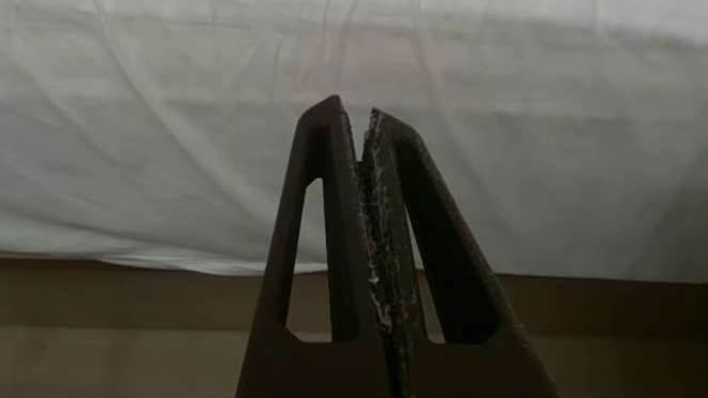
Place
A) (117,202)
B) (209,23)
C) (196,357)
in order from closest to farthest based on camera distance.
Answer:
(209,23)
(117,202)
(196,357)

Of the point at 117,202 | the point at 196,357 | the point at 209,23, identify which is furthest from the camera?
the point at 196,357

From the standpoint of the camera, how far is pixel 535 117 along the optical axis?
0.406m

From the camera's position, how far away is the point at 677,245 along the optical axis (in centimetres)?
50.3

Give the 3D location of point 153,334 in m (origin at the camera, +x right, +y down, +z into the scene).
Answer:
(-0.226, 0.152, 0.774)

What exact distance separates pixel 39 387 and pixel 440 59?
58.9 cm

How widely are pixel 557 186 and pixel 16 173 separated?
347 mm

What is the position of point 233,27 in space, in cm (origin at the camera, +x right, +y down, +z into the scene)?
(-6.6, -9.3, 36.7)

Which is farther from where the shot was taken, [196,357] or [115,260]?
[196,357]

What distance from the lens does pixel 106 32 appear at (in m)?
0.367

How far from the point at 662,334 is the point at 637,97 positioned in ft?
1.525

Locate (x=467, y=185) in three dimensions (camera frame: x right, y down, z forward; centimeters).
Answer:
(7.0, -0.9, 44.3)

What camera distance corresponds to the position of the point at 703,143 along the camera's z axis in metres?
0.427

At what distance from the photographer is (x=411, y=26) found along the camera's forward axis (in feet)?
1.215

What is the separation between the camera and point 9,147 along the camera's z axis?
41.5cm

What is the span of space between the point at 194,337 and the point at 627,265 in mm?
465

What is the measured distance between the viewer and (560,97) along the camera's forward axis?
39.8cm

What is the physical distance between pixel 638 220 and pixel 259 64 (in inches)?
10.92

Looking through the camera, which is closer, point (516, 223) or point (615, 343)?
point (516, 223)

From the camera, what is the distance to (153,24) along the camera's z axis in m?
0.365

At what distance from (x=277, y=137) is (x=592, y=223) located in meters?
0.223

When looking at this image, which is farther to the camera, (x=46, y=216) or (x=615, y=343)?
(x=615, y=343)

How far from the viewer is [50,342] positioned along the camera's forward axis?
760mm
